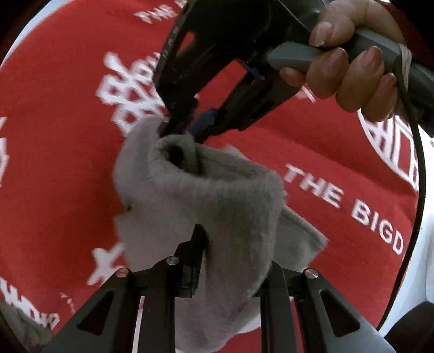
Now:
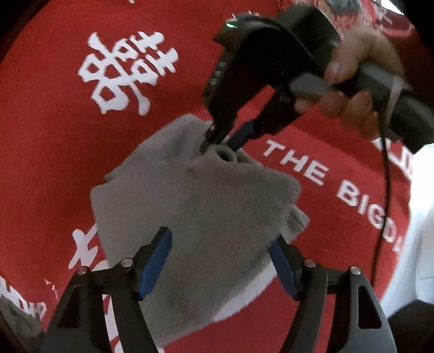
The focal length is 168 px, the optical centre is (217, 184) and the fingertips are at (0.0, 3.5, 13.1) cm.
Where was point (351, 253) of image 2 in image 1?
[366, 268]
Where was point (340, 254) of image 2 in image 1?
[357, 269]
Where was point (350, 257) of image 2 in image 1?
[365, 272]
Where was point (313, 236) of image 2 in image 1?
[332, 254]
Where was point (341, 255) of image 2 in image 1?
[358, 270]
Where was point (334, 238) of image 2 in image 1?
[351, 256]
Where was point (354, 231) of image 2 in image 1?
[368, 248]
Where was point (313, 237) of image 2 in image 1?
[331, 255]
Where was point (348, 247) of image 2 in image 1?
[364, 263]
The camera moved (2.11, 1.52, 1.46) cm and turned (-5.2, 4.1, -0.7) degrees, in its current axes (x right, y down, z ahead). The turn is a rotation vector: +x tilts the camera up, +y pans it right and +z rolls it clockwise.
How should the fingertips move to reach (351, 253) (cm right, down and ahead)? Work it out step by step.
Match in image 1: (366, 268)
Lens distortion: too large to triangulate
Estimated depth: about 12.7 cm
Right of the camera: about 14.7 cm
Down from the camera: about 7.5 cm
From the fingertips = (right, down, depth) - fingertips = (14.7, 7.5, 12.7) - (0.0, 3.5, 13.1) = (14.7, 4.0, -0.4) cm
Would closing now pinch that exact spot? no
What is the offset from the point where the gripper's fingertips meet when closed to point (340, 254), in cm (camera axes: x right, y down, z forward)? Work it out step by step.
Match in image 1: (357, 269)
Lens distortion: too large to triangulate
Estimated depth: about 13.1 cm
Right of the camera: about 13.1 cm
Down from the camera: about 7.4 cm
From the fingertips = (right, down, depth) - fingertips = (13.1, 7.4, 13.1) - (0.0, 3.5, 13.1) = (13.1, 3.9, 0.0) cm
Would closing now pinch that exact spot? no
